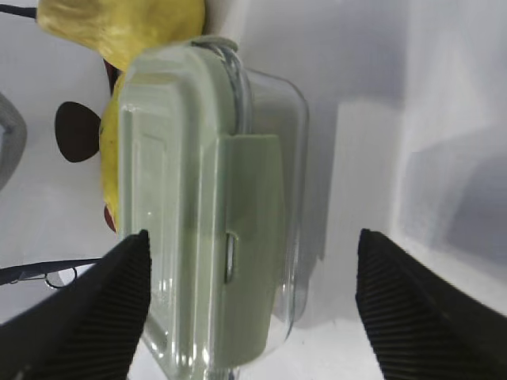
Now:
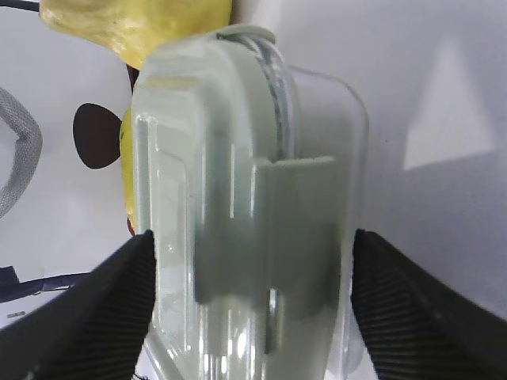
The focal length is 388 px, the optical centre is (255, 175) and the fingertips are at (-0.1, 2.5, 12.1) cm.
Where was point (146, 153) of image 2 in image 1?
[130, 136]
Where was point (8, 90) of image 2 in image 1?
out of view
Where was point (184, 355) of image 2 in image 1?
[159, 296]
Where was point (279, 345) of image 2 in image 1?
[235, 278]
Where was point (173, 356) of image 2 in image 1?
[152, 307]
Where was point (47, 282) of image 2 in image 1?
[25, 269]
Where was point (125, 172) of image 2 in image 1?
[104, 164]
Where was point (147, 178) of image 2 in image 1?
[130, 157]
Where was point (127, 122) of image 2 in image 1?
[108, 116]
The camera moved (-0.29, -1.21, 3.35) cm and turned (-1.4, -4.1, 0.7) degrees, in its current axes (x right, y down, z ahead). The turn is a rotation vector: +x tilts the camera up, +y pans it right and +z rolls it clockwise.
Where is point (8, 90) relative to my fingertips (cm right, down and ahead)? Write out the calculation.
Match in image 1: out of view, so can't triangulate
Estimated depth ≈ 27.6 cm
Right of the camera ≈ -17.4 cm
Down from the camera ≈ -6.0 cm
Offset = (right, down, depth) − fingertips = (-17.4, -6.0, 27.6) − (-0.1, 2.5, 12.1) = (-17.3, -8.5, 15.5) cm
If I closed now, would that point be between the fingertips? no
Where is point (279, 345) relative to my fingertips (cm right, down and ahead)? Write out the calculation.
Match in image 1: (235, 278)
Lens distortion: small
Without the rotation = (235, 278) rotated by (1.4, 4.1, -0.7) degrees = (264, 268)
Shift in y = 268 − 345 = -77 px
Pixels from centre = 268 − 175 = 93 px
Depth = (focal length × move down − pixels from centre × move ahead) ÷ shift = (388 × (-1.21) − 93 × 3.35) ÷ (-77) = (-469.48 − 311.55) ÷ (-77) = -781.03 ÷ (-77) = 10.1 cm
Right of the camera = (x − centre x) × depth ÷ focal length = (279 − 255) × 10.1 ÷ 388 = 0.6 cm
Down from the camera = (y − centre y) × depth ÷ focal length = (345 − 175) × 10.1 ÷ 388 = 4.4 cm
Offset = (right, down, depth) − fingertips = (0.6, 4.4, 10.1) − (-0.1, 2.5, 12.1) = (0.7, 1.9, -2.0) cm
If I closed now, would that point be between the fingertips? maybe
